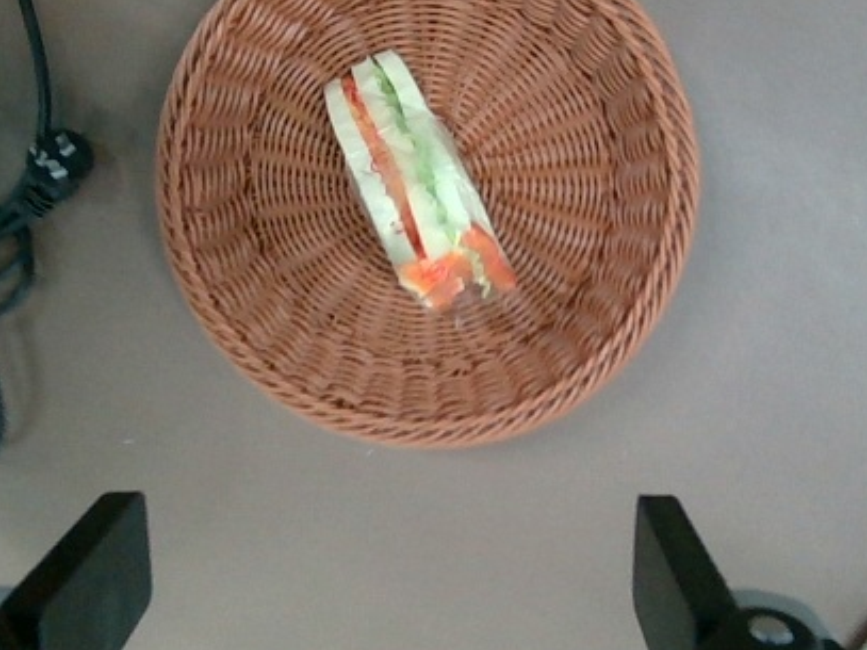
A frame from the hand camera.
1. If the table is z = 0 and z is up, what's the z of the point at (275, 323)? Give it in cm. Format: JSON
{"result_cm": 3.1}
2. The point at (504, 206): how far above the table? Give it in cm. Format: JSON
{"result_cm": 1.7}
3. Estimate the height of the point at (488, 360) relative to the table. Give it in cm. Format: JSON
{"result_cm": 1.8}
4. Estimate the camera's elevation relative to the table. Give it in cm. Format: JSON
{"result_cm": 49.7}
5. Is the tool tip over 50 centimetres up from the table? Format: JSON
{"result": false}
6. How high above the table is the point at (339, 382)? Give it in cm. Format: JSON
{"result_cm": 3.7}
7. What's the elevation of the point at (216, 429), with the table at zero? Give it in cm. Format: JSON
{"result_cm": 0.0}
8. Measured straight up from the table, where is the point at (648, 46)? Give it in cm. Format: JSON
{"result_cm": 5.5}
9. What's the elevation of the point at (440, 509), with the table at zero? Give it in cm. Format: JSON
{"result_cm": 0.0}
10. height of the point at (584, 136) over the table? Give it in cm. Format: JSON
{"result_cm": 1.6}
